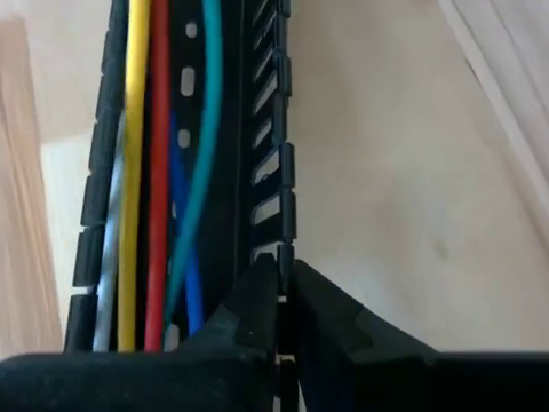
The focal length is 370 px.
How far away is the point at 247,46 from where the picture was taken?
143 mm

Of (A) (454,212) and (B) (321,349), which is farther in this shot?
(A) (454,212)

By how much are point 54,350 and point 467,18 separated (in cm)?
21.2

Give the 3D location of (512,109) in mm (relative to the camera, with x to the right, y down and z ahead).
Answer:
(94, -38, 154)

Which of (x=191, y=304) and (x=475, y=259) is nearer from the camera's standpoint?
(x=191, y=304)

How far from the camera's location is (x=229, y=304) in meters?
0.074

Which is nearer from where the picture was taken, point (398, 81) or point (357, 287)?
point (357, 287)

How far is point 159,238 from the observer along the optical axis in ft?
0.349

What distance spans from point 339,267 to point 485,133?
79 millimetres

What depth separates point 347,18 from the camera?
164 mm

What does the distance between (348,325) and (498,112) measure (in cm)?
12.9

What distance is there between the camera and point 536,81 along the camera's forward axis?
0.157 meters

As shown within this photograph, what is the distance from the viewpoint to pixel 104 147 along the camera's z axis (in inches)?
4.02

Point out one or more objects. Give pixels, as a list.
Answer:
- black slotted bar [268, 136]

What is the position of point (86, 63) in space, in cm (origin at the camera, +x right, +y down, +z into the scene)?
(-8.3, -6.2, 15.6)

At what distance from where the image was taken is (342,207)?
0.142 m

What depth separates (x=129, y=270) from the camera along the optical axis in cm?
10.2
